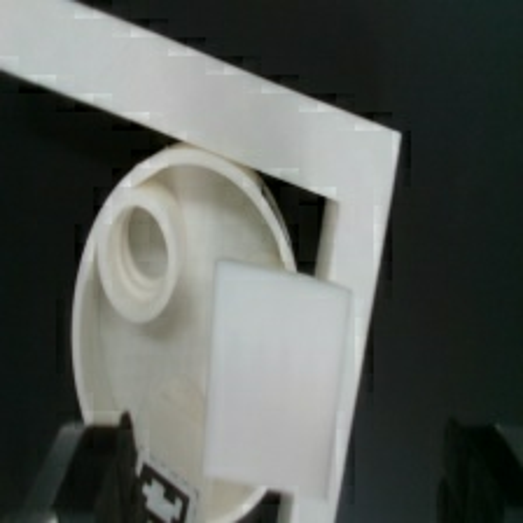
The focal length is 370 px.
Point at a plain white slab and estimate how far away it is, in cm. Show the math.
Pixel: (279, 342)
Opposite edges: (212, 372), (339, 386)
Size in pixels = √((339 − 212)² + (386 − 372)²) = 128 px
Actual size ≈ 3.3 cm
Depth = focal length × actual size / size in pixels = 370 × 3.3 / 128 = 9.5 cm
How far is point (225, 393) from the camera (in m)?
0.10
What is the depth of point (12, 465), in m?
0.20
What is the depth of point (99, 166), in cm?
17.7
